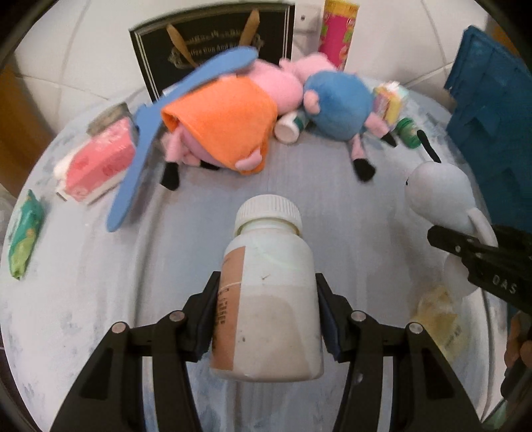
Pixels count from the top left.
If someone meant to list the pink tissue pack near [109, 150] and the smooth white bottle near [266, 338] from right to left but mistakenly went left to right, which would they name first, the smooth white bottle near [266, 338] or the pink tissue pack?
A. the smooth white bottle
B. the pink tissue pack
B.
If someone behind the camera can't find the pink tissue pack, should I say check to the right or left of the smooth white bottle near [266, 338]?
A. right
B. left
B.
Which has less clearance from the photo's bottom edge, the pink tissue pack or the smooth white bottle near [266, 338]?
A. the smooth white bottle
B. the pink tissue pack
A.
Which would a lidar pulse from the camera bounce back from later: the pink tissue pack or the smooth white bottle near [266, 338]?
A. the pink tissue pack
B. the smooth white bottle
A.
